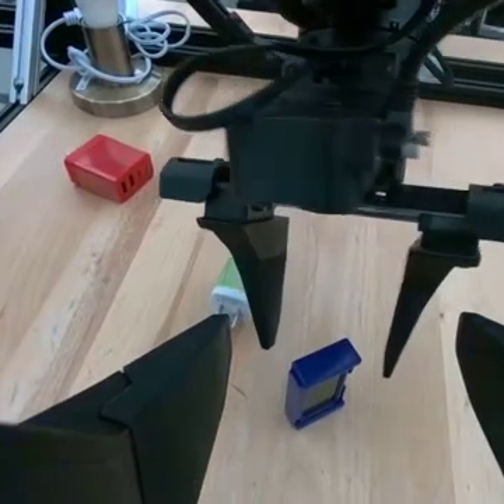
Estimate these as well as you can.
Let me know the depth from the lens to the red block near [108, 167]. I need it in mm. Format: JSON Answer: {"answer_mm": 375}
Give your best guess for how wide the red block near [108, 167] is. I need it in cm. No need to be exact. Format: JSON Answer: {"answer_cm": 6}
